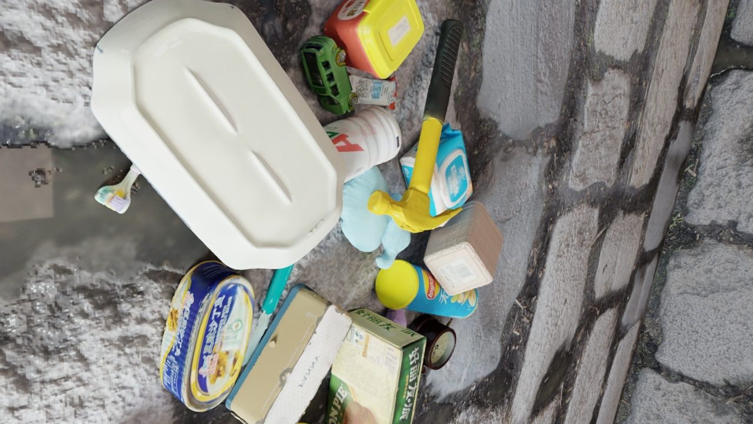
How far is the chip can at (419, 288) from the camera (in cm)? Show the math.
Opposite edges: (376, 276), (471, 314)
Actual size across the view ≈ 16.2 cm
Size in pixels = sqrt((471 - 376)^2 + (314 - 276)^2) = 102 px
Focal length ≈ 540 px
Distance from the camera = focal length * actual size / size in pixels = 540 * 16.2 / 102 = 85.8 cm
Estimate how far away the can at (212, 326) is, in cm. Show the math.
Opposite edges: (225, 265), (187, 408)
Actual size across the view ≈ 15.2 cm
Size in pixels = sqrt((225 - 187)^2 + (408 - 265)^2) = 148 px
Distance from the camera = focal length * actual size / size in pixels = 540 * 15.2 / 148 = 55.5 cm
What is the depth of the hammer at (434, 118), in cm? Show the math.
Opposite edges: (459, 21), (379, 215)
Actual size across the view ≈ 27.6 cm
Size in pixels = sqrt((459 - 379)^2 + (215 - 21)^2) = 210 px
Distance from the camera = focal length * actual size / size in pixels = 540 * 27.6 / 210 = 71.0 cm
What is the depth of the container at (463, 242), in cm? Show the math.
Opposite edges: (433, 275), (497, 227)
Actual size across the view ≈ 12.2 cm
Size in pixels = sqrt((497 - 433)^2 + (275 - 227)^2) = 80 px
Distance from the camera = focal length * actual size / size in pixels = 540 * 12.2 / 80 = 82.3 cm
